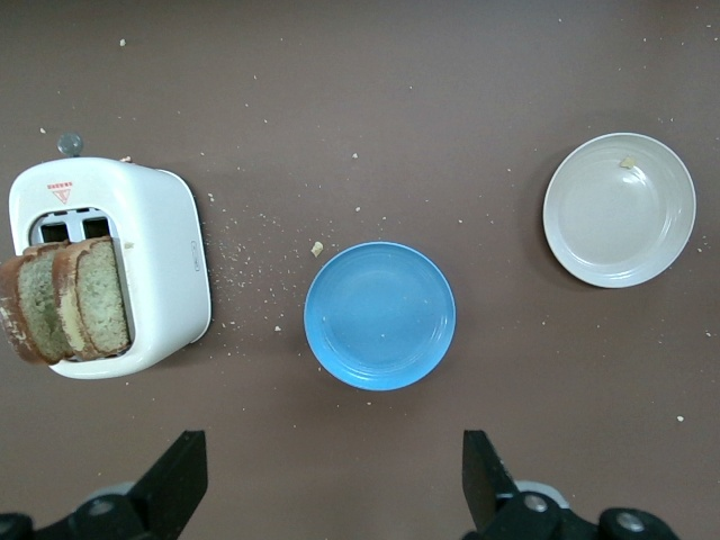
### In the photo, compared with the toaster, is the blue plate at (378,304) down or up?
down

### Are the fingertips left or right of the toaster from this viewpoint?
right

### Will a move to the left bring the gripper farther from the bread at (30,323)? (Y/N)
N

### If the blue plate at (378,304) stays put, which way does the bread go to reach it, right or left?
right

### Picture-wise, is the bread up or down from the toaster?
down

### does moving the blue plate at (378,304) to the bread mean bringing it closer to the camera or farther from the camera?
closer

